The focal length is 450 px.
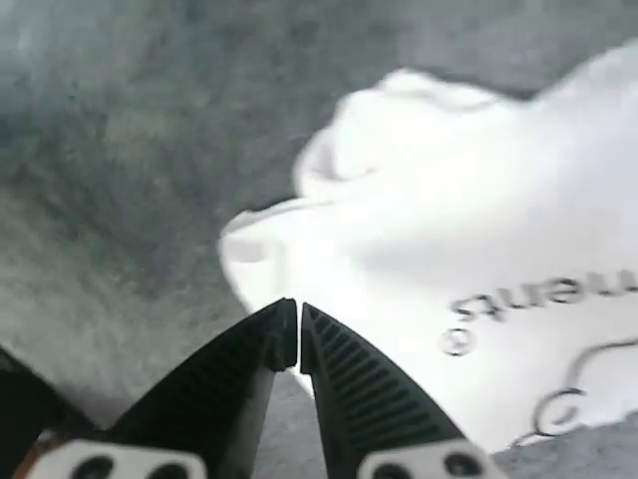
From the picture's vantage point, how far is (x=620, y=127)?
0.15 m

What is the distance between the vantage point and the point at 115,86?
0.492 ft

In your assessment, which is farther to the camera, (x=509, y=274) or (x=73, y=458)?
(x=509, y=274)

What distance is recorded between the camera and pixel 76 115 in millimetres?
156

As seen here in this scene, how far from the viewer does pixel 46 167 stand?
0.547ft

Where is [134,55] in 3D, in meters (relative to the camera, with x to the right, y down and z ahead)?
(-0.062, -0.059, 0.144)

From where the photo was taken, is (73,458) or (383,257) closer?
(73,458)

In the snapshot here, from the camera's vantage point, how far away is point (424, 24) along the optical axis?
0.14 m

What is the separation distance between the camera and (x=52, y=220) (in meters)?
0.18

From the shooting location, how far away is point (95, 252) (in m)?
0.19

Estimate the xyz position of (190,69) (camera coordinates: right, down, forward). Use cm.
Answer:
(-4.5, -5.5, 14.6)

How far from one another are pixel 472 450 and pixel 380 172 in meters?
0.10

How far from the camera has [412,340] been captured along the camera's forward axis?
0.615ft

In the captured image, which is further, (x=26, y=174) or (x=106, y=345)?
(x=106, y=345)

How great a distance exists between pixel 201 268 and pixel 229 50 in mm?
89

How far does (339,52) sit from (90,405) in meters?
0.22

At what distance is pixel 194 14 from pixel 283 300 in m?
0.09
